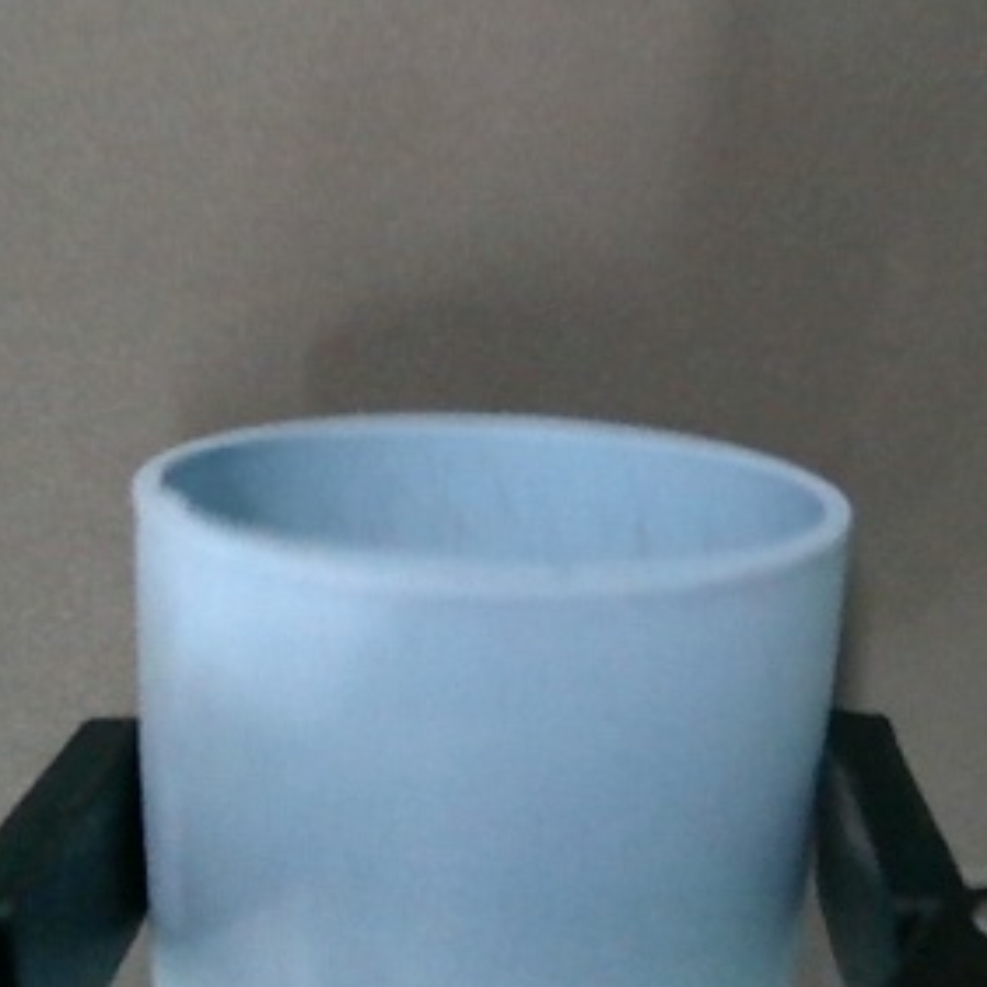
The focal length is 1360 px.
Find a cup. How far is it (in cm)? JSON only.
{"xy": [488, 677], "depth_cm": 11.2}
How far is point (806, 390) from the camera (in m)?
0.19
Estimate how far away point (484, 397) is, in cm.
18.7
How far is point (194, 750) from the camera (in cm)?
12.4
